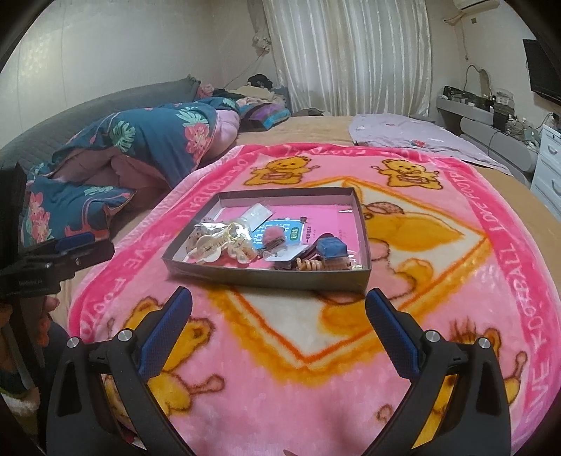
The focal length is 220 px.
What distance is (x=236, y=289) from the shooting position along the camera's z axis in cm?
28.7

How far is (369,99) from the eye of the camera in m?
2.141

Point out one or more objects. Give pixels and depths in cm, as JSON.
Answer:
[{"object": "pink pompom", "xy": [274, 234], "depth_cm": 32.5}, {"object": "blue box", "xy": [331, 247], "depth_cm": 26.2}, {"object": "shallow grey cardboard tray", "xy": [266, 278], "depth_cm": 26.6}]

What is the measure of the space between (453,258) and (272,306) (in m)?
0.292

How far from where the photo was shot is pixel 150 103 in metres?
1.298

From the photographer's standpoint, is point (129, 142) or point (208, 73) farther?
point (208, 73)

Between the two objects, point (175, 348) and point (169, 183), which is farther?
point (169, 183)

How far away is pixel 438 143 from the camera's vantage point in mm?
715

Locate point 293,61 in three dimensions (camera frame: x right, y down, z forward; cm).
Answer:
(19.6, -212.6, 208.7)

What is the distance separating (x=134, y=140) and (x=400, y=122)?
60.85 inches

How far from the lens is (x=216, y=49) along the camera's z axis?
211.5cm

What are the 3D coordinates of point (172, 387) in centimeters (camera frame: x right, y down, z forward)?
(-11.6, 17.3, 16.8)

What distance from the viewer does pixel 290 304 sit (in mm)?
256

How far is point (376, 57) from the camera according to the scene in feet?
5.776

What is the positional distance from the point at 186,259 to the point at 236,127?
3.169ft

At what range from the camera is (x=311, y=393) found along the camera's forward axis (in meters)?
0.159

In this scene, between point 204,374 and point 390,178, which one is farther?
point 390,178

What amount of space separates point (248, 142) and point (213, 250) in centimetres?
90.6
